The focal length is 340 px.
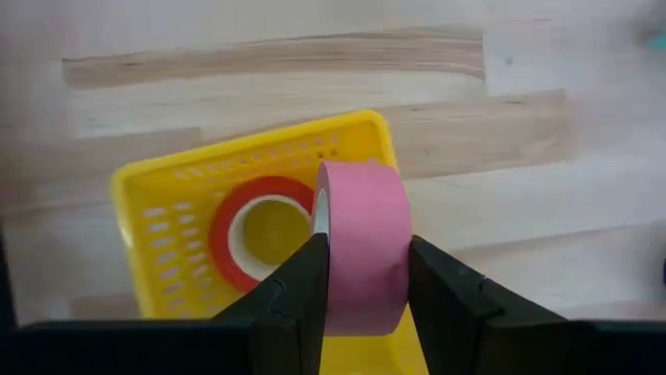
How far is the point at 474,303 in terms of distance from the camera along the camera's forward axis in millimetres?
63

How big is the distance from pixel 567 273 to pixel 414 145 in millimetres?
128

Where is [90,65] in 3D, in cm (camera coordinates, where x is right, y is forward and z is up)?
(-13.9, 18.8, 7.1)

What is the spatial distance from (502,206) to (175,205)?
18.5cm

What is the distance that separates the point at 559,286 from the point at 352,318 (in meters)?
0.179

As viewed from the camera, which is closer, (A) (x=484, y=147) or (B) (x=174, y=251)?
(B) (x=174, y=251)

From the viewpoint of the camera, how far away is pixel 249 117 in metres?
0.195

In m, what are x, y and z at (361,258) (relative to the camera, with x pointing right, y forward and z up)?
(0.007, 0.095, -0.019)

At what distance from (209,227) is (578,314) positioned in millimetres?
232

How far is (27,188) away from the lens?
0.622ft

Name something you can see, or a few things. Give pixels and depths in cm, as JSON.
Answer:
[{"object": "yellow tray", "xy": [183, 198], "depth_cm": 16.5}, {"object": "pink tape roll", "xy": [362, 247], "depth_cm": 9.6}]

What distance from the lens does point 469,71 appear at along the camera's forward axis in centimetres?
20.1

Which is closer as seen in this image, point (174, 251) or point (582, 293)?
point (174, 251)

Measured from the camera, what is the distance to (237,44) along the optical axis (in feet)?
0.630

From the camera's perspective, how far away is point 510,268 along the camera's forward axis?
0.209m

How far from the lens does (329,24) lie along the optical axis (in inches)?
7.65

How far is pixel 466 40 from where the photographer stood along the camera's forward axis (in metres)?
0.199
